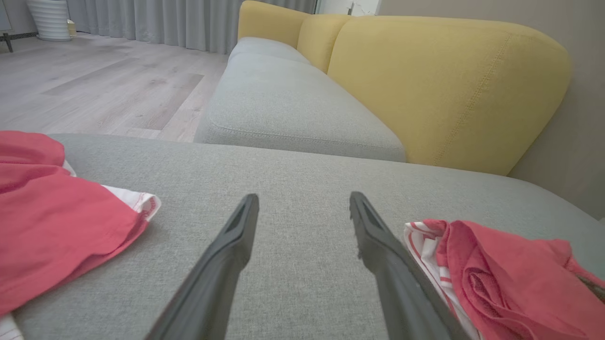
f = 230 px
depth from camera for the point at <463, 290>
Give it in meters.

approx. 0.178 meters

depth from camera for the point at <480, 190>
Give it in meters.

approx. 0.398 meters

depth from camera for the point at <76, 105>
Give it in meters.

approx. 1.131 meters

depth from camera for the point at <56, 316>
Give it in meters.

approx. 0.132 meters

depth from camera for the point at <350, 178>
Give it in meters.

approx. 0.338 meters

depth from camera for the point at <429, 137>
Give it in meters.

approx. 0.623 meters

